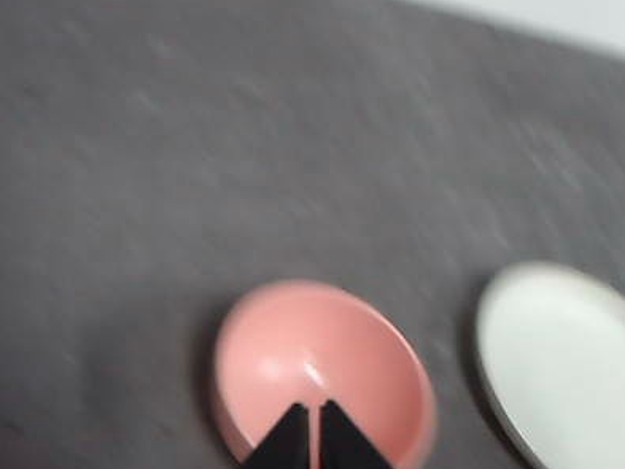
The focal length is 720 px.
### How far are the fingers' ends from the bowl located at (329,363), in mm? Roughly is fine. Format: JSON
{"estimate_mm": 305}

